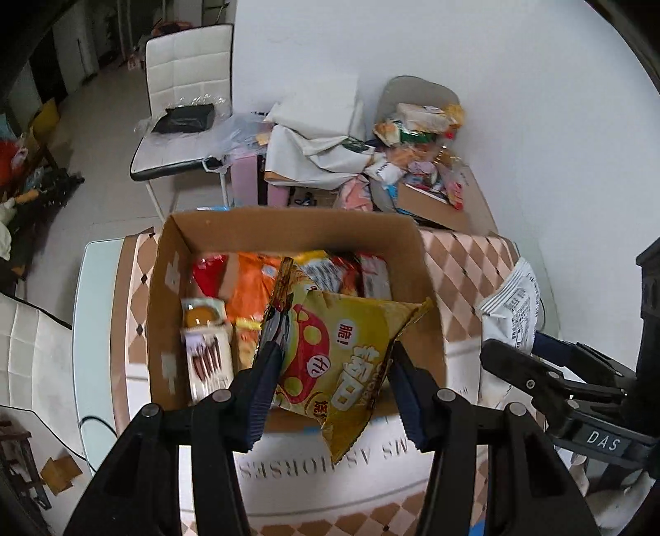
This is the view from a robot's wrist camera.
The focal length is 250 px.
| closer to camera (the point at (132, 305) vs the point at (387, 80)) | point at (132, 305) |
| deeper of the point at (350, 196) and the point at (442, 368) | point at (350, 196) |
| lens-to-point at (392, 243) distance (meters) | 0.378 |
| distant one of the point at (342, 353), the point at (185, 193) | point at (185, 193) |
